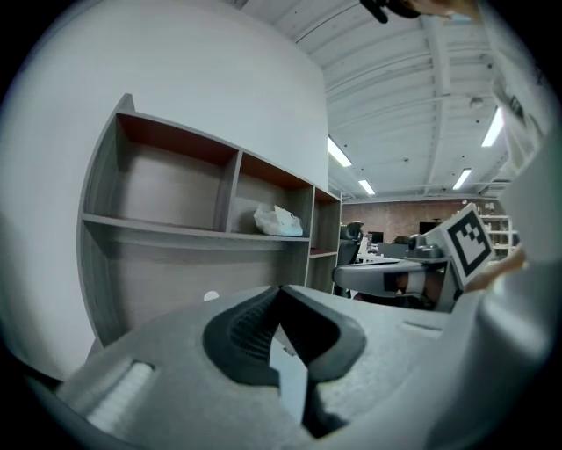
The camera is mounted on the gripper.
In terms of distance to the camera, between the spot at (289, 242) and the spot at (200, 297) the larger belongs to the spot at (289, 242).
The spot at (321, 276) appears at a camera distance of 68 centimetres.
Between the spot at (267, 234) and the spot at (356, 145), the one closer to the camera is the spot at (267, 234).
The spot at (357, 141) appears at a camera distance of 214 centimetres.
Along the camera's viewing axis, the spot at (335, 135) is 211 centimetres out.
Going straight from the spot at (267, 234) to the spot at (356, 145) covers 294 centimetres.
